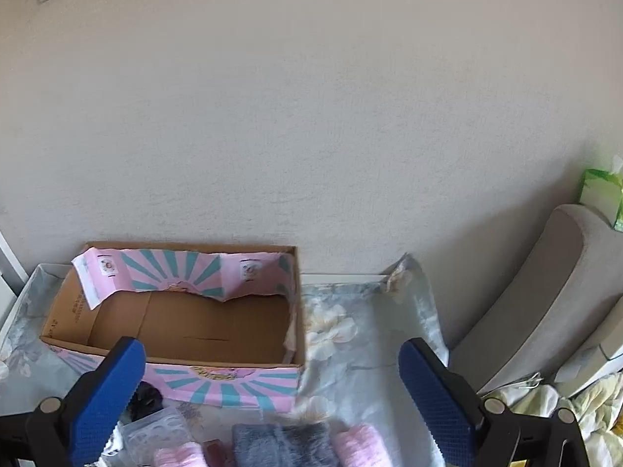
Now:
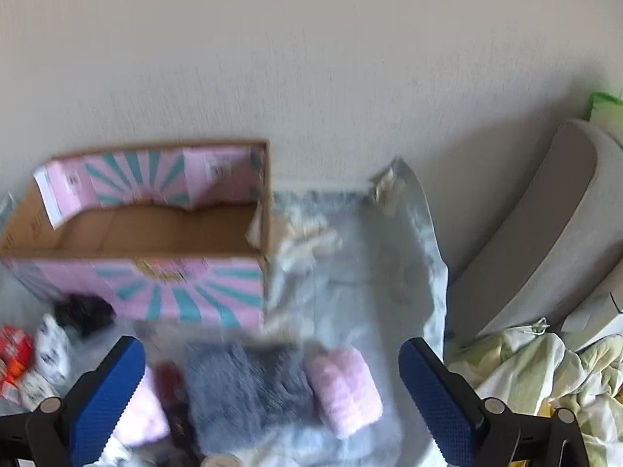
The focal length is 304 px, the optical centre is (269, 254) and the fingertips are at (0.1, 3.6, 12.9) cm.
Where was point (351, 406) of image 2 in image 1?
out of view
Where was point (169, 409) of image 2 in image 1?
out of view
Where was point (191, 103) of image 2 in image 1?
[224, 209]
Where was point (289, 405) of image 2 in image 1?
out of view
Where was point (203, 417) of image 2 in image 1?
out of view
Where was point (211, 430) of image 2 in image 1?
out of view
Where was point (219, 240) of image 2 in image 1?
[251, 331]
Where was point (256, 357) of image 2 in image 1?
[293, 437]
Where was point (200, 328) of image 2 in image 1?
[240, 411]
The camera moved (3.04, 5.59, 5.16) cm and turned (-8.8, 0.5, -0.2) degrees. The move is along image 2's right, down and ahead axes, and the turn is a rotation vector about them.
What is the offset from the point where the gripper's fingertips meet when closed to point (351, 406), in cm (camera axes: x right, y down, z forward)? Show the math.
In image 1: out of view, so can't triangulate
Estimated depth ~ 21.2 cm
Right of the camera ~ 6.5 cm
Down from the camera ~ 12.0 cm
From the fingertips = (right, down, depth) - fingertips = (6.5, 12.0, 21.2) - (0.1, 3.6, 12.9) = (6.4, 8.4, 8.3) cm
Between the fingers? no
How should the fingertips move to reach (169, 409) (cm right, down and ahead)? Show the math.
In image 1: out of view, so can't triangulate
Estimated depth ~ 22.3 cm
Right of the camera ~ -8.5 cm
Down from the camera ~ 13.1 cm
From the fingertips = (right, down, depth) - fingertips = (-8.5, 13.1, 22.3) - (0.1, 3.6, 12.9) = (-8.6, 9.5, 9.4) cm
Between the fingers? no
